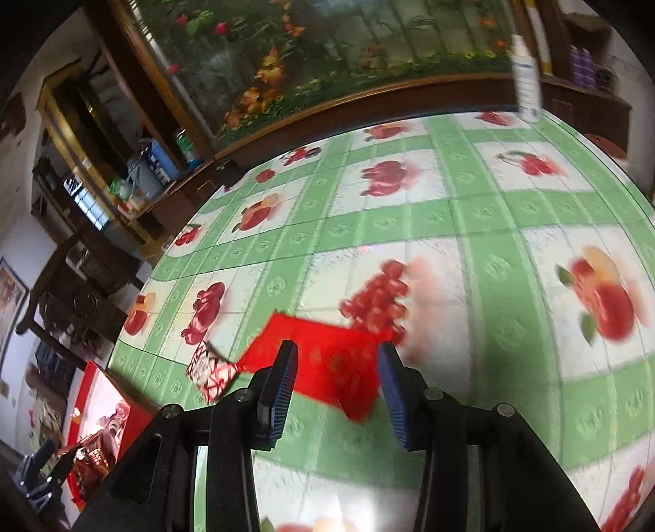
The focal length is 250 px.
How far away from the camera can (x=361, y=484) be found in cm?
11.2

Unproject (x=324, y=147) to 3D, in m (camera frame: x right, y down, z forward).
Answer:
(-0.019, -0.271, 0.458)

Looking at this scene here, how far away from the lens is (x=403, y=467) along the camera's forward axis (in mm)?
111

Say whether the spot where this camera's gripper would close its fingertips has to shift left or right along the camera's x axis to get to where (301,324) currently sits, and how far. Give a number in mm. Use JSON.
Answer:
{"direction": "left", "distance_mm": 26}

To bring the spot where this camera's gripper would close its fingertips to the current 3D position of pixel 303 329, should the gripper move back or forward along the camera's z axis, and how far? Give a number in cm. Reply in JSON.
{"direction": "forward", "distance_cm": 5.3}

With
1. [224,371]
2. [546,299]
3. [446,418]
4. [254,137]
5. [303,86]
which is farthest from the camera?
[254,137]

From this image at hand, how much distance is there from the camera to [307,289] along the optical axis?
0.748 feet

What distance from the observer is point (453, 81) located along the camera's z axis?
2.359 feet

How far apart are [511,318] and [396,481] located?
0.416 feet

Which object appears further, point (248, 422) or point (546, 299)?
point (546, 299)

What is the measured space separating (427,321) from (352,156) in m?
0.32

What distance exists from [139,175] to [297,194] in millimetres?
1602

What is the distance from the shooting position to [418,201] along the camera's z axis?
0.25 meters

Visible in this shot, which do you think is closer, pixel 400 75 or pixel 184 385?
pixel 184 385

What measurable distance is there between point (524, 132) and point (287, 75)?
1087 millimetres

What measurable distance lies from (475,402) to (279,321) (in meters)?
0.15

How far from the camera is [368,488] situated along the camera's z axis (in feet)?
0.36

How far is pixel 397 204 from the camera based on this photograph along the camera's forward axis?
25.6cm

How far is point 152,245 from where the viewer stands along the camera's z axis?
5.784ft

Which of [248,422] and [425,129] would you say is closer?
[248,422]

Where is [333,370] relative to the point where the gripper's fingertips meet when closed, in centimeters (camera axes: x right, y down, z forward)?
(-0.2, 2.0, 2.5)

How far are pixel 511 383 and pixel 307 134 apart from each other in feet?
4.05

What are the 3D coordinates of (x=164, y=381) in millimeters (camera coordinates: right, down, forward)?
(-197, 116, 227)

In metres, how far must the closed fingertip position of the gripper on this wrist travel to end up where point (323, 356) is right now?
0.04

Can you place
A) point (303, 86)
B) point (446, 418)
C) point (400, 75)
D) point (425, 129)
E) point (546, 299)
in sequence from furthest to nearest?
1. point (303, 86)
2. point (400, 75)
3. point (425, 129)
4. point (546, 299)
5. point (446, 418)

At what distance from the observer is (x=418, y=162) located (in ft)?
0.97

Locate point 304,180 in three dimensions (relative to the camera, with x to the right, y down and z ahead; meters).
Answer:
(-0.048, -0.164, 0.384)
